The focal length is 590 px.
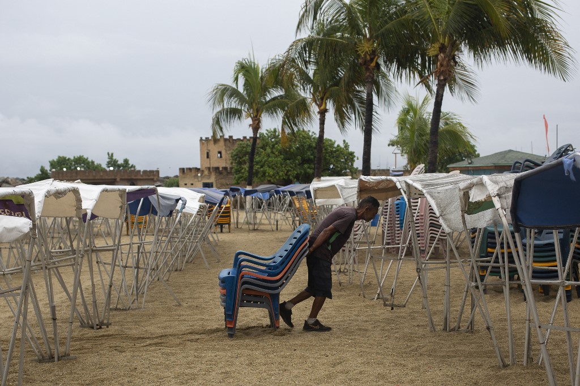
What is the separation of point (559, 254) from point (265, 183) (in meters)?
38.5

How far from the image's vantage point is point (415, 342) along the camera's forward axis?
16.4ft

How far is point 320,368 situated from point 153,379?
1.21 metres

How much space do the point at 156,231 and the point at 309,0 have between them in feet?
30.9

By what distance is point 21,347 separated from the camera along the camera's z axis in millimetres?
3592

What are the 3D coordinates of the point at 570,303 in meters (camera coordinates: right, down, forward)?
(2.90, 1.15, 6.06)

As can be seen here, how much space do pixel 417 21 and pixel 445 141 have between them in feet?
36.1

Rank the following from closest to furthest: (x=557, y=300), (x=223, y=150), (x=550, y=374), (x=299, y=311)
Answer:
(x=550, y=374), (x=557, y=300), (x=299, y=311), (x=223, y=150)

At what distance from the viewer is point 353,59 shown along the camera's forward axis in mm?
15297

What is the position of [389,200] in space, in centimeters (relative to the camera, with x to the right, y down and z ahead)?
(130, 10, 767)

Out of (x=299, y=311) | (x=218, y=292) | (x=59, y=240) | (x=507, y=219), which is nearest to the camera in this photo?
(x=507, y=219)

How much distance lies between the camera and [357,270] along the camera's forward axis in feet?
26.1

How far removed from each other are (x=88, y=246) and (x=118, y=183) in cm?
4723

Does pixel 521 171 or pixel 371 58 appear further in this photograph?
pixel 371 58

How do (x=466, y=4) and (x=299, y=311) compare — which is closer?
(x=299, y=311)

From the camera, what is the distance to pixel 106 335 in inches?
214

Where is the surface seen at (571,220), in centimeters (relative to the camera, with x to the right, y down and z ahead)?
(140, 14, 291)

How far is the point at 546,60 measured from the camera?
38.3 feet

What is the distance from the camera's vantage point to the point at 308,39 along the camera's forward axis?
15.2 m

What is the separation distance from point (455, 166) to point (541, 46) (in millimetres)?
14206

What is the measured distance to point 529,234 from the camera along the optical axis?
15.6 feet

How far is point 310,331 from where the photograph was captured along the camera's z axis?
5.49 metres

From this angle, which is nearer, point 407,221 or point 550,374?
point 550,374
